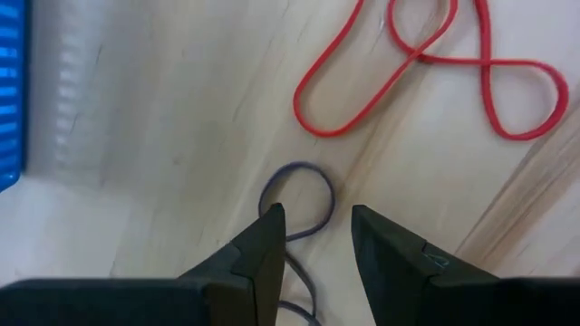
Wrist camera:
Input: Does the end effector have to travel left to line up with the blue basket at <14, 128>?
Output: Yes
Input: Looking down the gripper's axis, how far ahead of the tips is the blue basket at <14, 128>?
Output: About 1.6 centimetres
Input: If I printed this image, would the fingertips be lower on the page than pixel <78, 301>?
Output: No
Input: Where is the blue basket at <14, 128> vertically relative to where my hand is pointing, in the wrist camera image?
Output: 3.0 centimetres up
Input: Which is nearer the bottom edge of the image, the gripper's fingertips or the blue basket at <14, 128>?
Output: The gripper's fingertips
